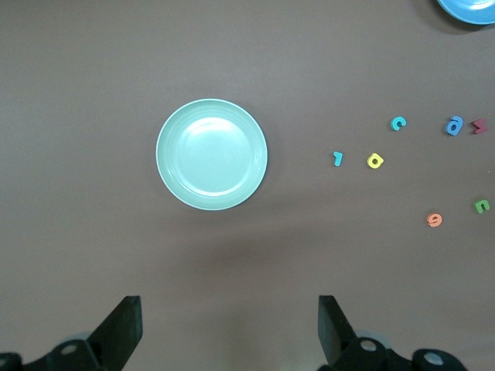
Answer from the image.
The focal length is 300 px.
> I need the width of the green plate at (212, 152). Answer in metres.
0.197 metres
